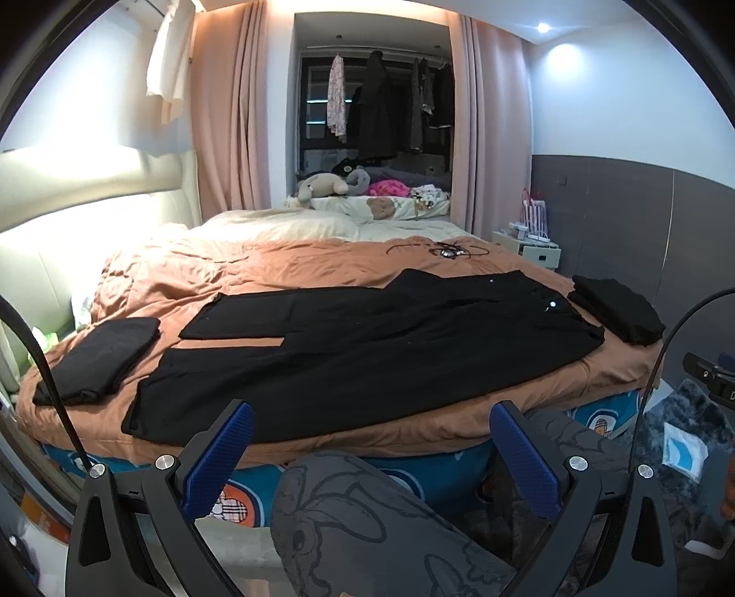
What's the z-distance of the surface at (350, 242) from the camera? In m, please. Return JSON.
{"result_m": 1.196}
Is the separation between the surface at (244, 349) and the camera under 0.29 m? Return JSON.
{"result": false}
Of the surface at (313, 423) and the surface at (356, 74), which lies nearer to the camera? Return JSON.
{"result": "surface at (313, 423)"}
what's the real distance the surface at (356, 74) to the surface at (313, 423)
In m, please. Return JSON.
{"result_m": 2.480}
If you measured from the camera, would the surface at (283, 439) or the surface at (521, 370) be closer? Return JSON.
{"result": "surface at (283, 439)"}
Could you work out the distance between the surface at (244, 349) and the surface at (521, 370)? In m, please. Return JSON.
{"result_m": 0.479}
